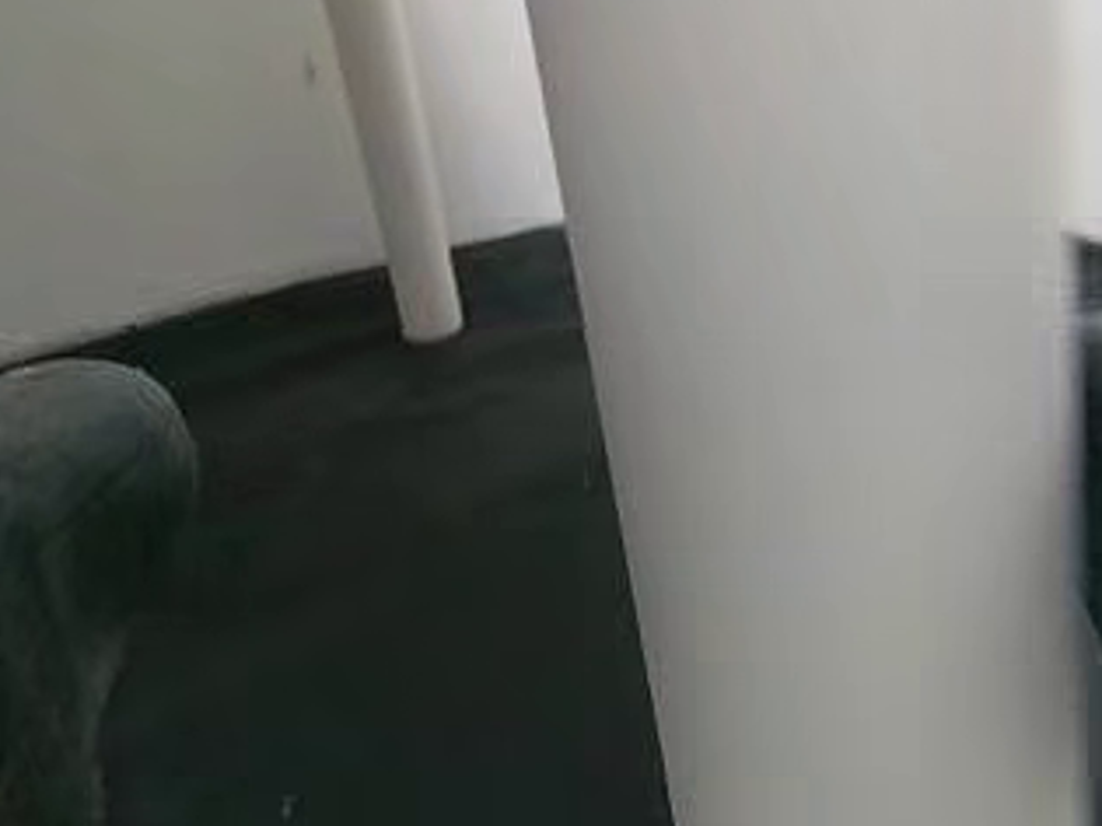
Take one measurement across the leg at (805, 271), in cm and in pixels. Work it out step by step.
Physical size ≈ 3.1 cm
Opposite edges: (580, 278), (1073, 263)
Size in the image = sqrt((1073 - 580)^2 + (278 - 263)^2) = 493 px
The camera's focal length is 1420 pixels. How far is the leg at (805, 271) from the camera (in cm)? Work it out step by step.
Distance from the camera = focal length * physical size / size in the image = 1420 * 3.1 / 493 = 8.9 cm
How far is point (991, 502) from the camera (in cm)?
8.6
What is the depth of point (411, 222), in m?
0.620
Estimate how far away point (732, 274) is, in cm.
8.3
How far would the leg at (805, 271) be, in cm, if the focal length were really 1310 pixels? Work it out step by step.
Distance from the camera = focal length * physical size / size in the image = 1310 * 3.1 / 493 = 8.2 cm
